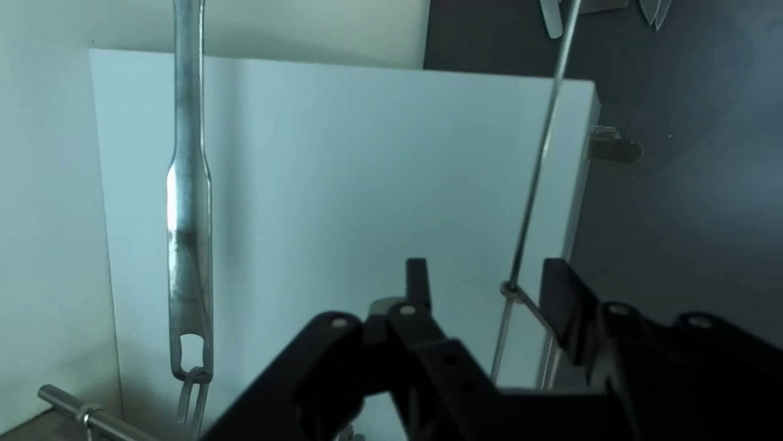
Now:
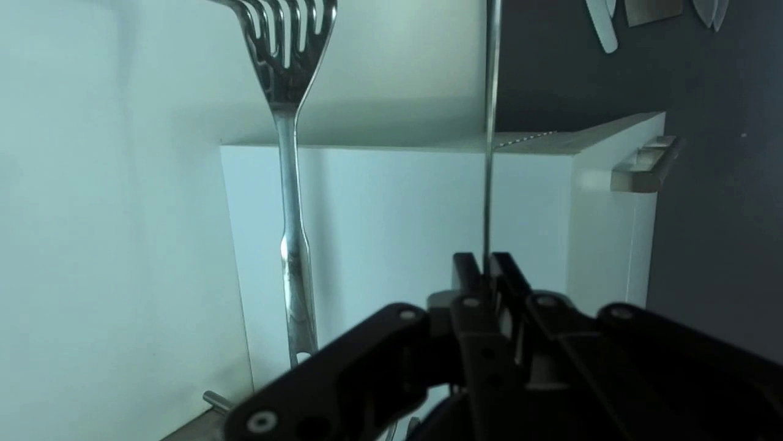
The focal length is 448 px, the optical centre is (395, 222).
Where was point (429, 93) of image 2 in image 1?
[366, 50]
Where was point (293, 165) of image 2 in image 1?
[195, 56]
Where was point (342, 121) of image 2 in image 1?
[265, 57]
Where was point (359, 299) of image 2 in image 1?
[276, 268]
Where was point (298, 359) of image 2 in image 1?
[183, 343]
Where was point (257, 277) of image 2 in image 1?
[134, 234]
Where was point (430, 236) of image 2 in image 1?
[383, 185]
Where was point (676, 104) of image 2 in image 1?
[613, 98]
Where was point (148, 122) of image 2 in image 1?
out of view
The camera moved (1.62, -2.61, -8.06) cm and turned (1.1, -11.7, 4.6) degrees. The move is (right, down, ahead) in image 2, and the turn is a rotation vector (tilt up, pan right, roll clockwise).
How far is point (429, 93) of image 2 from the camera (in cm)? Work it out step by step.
Match in image 1: (366, 50)
Lens distortion: small
Without the rotation = (366, 50) rotated by (-1.1, 11.7, -4.6) degrees = (444, 58)
Shift in y = 58 - 93 = -35 px
Pixels from centre = 58 - 222 = -164 px
Depth = (focal length · move down - pixels from centre · move ahead) / shift = (448 · (-2.61) - (-164) · (-8.06)) / (-35) = (-1169.28 - 1321.84) / (-35) = -2491.12 / (-35) = 71.2 cm
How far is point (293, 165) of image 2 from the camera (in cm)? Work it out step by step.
Match in image 1: (195, 56)
Lens distortion: small
Without the rotation = (195, 56) rotated by (-1.1, 11.7, -4.6) degrees = (287, 88)
Shift in y = 88 - 165 = -77 px
Pixels from centre = 88 - 222 = -134 px
Depth = (focal length · move down - pixels from centre · move ahead) / shift = (448 · (-2.61) - (-134) · (-8.06)) / (-77) = (-1169.28 - 1080.04) / (-77) = -2249.32 / (-77) = 29.2 cm
